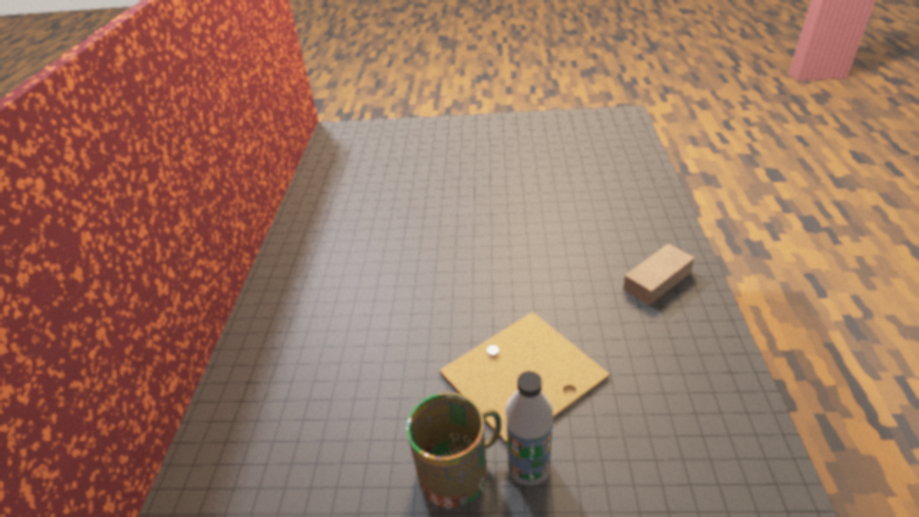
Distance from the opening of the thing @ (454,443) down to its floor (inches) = 4.5 in
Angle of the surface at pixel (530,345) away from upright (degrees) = 90°
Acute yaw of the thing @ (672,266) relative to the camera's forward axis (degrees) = 54°
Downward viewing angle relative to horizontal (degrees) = 40°
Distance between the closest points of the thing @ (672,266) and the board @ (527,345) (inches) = 6.7 in
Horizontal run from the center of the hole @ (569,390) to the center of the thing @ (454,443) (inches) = 8.7 in
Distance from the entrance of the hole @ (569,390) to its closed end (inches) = 0.3 in
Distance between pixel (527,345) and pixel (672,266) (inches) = 12.4 in
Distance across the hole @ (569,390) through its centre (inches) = 0.8 in
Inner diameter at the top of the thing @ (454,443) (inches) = 3.6 in
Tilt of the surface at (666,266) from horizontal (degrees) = 1°
